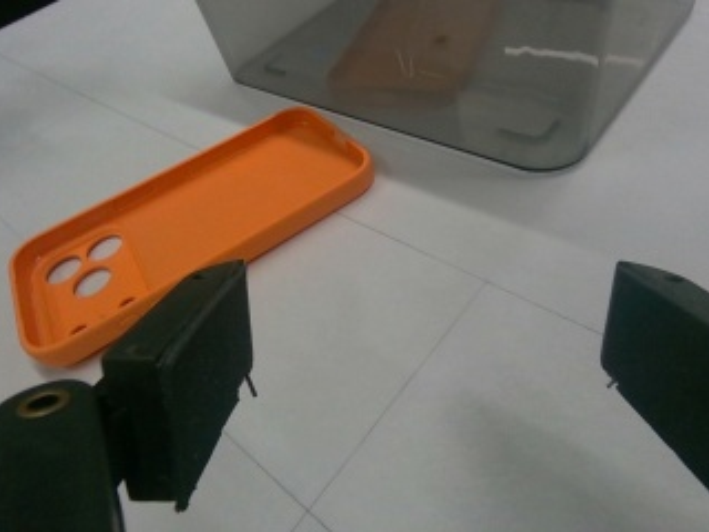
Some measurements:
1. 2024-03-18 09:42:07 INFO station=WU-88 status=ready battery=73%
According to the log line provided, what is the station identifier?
WU-88
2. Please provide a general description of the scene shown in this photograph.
An orange phone case with camera cutouts lies on a pale surface marked with thin lines, close to a translucent grey plastic container. An orange shape is visible through the container's tinted wall. Two dark gripper fingers extend into the foreground from the left and right.
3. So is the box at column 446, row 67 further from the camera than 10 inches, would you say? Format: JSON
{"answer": false}
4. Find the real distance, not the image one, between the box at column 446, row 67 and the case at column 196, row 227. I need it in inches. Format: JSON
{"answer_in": 5.0}
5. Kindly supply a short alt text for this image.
An orange phone case rests beside a smoky translucent container, seen between two dark gripper fingers.
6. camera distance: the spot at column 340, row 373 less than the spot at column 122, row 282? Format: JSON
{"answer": true}
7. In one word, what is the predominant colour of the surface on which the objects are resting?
White
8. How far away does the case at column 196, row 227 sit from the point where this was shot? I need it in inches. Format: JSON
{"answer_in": 8.6}
